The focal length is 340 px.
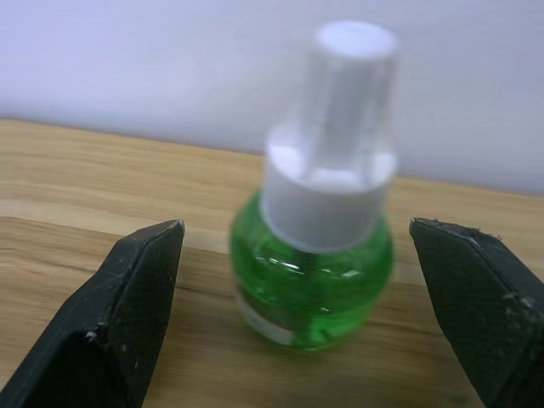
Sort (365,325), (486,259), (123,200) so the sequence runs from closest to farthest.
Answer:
(486,259) < (365,325) < (123,200)

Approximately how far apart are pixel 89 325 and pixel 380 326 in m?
0.074

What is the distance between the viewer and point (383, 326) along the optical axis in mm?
94

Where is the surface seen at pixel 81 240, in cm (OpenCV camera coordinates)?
(-7.0, 1.4, 12.2)

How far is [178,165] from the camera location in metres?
0.151

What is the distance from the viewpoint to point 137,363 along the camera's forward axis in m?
0.066

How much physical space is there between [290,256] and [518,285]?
0.142ft

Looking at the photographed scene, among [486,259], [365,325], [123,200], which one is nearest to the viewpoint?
[486,259]

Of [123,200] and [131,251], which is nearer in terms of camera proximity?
[131,251]

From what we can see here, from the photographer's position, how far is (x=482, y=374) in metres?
0.068

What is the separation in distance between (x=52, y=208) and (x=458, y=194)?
0.167 metres

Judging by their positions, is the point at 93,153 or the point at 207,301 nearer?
the point at 207,301

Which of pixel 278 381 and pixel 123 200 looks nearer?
pixel 278 381

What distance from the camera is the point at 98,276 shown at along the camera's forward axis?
0.066 m

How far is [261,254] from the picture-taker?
0.072 meters

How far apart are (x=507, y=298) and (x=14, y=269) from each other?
14.1 centimetres

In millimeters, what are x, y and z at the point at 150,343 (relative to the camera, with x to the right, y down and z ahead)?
(-26, 31, 72)

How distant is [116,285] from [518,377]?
76 millimetres

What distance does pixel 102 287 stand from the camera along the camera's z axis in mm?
63

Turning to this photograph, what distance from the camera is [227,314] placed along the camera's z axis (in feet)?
0.327

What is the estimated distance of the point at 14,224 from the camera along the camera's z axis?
0.415ft

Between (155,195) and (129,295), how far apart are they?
0.081 meters

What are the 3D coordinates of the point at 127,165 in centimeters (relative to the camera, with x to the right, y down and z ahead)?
(-6.4, -1.6, 15.0)
